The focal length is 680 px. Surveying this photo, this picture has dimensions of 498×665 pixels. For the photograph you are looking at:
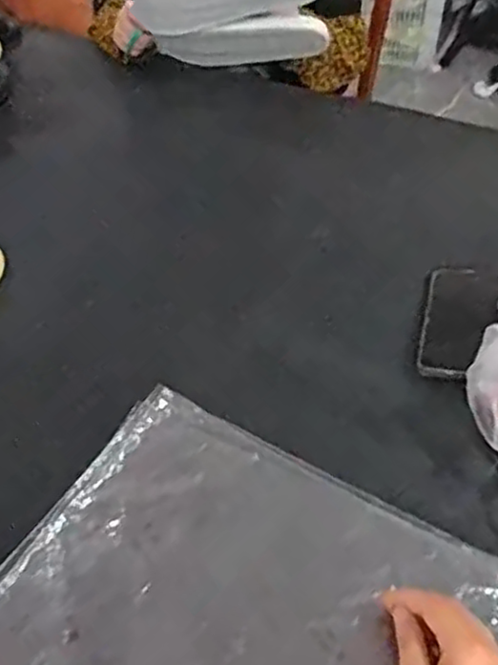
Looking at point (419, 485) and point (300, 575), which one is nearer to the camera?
point (300, 575)

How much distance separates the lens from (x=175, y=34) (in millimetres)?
1055

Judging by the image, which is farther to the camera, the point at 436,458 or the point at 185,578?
the point at 436,458

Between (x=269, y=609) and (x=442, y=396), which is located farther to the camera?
(x=442, y=396)

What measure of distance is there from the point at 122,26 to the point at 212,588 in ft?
2.97

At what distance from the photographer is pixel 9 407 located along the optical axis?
77.3 centimetres

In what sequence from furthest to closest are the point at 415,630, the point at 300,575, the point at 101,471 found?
the point at 101,471, the point at 300,575, the point at 415,630

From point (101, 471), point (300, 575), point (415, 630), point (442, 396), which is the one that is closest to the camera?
point (415, 630)

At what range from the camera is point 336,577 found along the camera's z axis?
1.765 ft

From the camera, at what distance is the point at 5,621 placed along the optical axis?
51.4 centimetres

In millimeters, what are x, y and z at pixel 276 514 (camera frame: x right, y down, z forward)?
(22, 150, 575)

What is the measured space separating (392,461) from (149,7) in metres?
0.78

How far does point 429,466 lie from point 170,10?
30.86 inches

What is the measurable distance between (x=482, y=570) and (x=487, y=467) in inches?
3.92

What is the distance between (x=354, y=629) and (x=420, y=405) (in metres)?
0.23

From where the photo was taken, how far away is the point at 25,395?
78.1 cm

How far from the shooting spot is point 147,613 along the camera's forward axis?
0.53 meters

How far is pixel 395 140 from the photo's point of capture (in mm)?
1030

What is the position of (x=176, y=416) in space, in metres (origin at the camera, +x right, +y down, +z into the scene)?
(-0.067, 0.077, 0.632)

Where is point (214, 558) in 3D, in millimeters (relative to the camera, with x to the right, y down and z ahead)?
(-28, 180, 554)

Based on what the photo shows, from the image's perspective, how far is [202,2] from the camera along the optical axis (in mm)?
1005

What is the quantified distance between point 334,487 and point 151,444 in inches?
6.50

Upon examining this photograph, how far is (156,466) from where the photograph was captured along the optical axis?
1.986 feet
